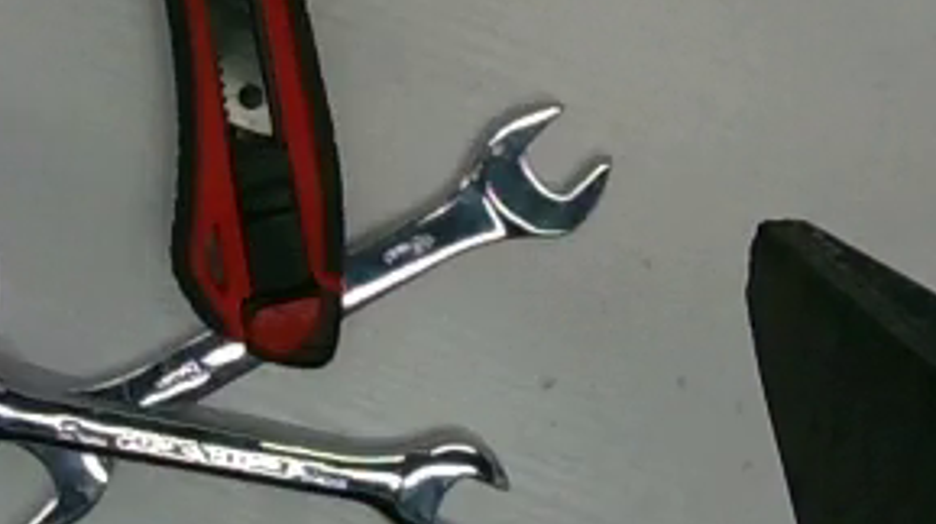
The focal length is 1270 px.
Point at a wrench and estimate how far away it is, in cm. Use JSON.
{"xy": [399, 480], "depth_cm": 31.0}
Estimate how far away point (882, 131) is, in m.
0.34
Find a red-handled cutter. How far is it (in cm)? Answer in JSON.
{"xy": [257, 205], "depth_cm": 28.1}
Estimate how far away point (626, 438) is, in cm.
32.5
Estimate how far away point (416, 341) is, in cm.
31.2
